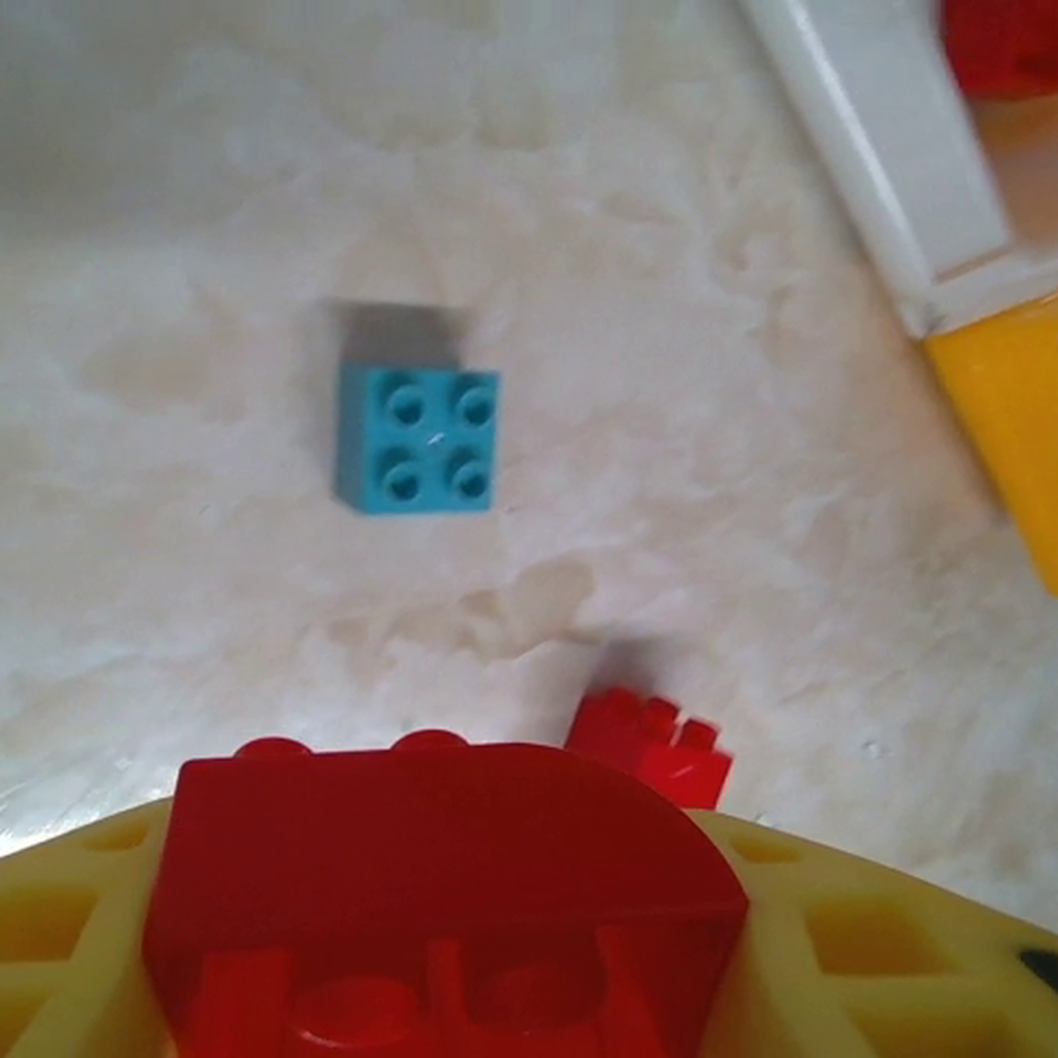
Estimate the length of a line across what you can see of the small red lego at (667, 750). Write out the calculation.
Actual span ≈ 4.3 cm
Edge pixels: (581, 706), (726, 780)
Span in the image = √((726 − 581)² + (780 − 706)²) = 163 px
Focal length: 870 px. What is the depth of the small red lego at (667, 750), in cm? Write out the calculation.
Distance from the camera = focal length × actual span / span in the image = 870 × 4.3 / 163 = 23.0 cm
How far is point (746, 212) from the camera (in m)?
0.232
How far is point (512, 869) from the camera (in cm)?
6.6
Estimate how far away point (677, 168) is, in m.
0.221
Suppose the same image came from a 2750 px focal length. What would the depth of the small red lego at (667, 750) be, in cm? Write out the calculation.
Distance from the camera = focal length × actual span / span in the image = 2750 × 4.3 / 163 = 72.5 cm
